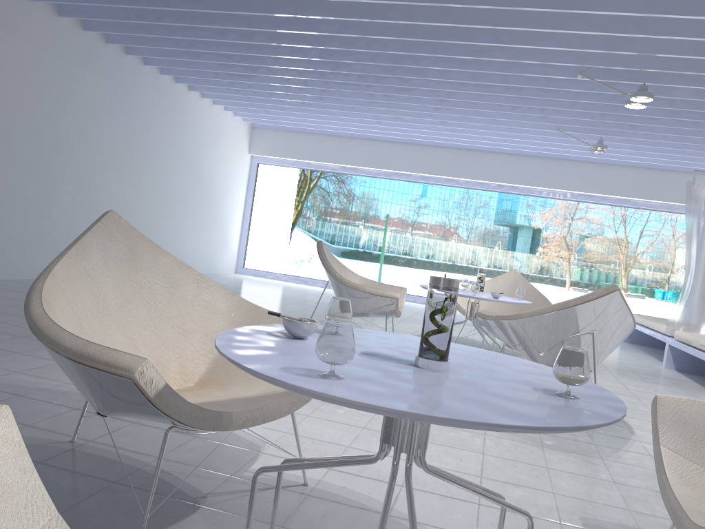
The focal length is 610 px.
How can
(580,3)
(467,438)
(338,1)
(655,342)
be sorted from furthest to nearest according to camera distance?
(655,342) → (338,1) → (580,3) → (467,438)

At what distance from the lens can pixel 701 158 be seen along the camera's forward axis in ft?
25.8

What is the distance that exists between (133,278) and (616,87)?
499cm

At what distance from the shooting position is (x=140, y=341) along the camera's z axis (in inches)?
72.0

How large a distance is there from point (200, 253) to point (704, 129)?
259 inches

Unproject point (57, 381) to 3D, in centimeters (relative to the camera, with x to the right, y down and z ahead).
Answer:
(-126, 50, 260)

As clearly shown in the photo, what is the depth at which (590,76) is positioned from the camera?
5.22m

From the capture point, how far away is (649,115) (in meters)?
6.08

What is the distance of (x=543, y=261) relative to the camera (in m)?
10.7

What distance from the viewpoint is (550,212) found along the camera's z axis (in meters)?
10.7

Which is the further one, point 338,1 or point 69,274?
point 338,1

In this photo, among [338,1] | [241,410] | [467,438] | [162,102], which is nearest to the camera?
[241,410]

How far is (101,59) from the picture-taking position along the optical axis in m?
6.30

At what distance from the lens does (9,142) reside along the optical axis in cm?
533

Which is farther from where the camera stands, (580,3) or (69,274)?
(580,3)

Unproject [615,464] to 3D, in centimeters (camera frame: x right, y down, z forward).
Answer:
(111, 85, 258)

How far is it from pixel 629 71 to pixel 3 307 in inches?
204

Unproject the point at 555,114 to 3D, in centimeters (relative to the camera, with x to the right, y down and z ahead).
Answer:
(220, -162, 662)

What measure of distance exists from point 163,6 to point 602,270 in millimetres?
8320

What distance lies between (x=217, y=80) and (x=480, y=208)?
5.39 meters

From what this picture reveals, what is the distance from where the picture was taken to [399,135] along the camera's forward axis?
9.14 metres

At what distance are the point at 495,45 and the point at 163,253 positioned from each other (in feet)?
11.9

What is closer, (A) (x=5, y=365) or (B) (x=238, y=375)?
(B) (x=238, y=375)
